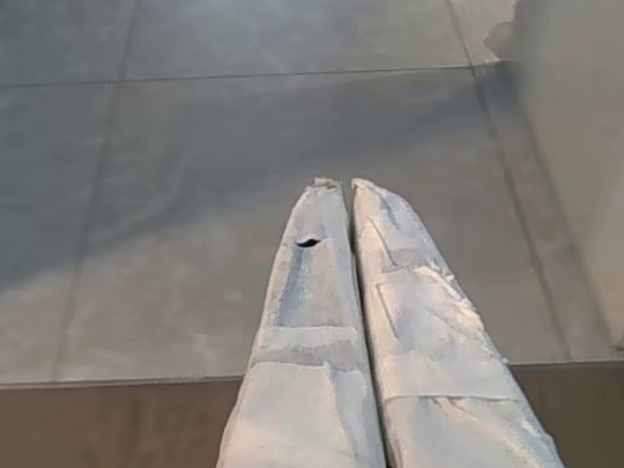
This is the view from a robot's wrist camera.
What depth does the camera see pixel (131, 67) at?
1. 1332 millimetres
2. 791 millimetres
1
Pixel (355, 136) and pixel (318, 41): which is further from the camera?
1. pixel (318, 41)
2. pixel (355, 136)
1
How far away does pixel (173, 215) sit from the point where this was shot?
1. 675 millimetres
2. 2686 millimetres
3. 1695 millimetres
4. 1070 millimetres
4
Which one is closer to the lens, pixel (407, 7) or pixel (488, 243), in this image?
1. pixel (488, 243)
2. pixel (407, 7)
1
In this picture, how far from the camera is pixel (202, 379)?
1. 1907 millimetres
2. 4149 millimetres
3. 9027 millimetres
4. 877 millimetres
4
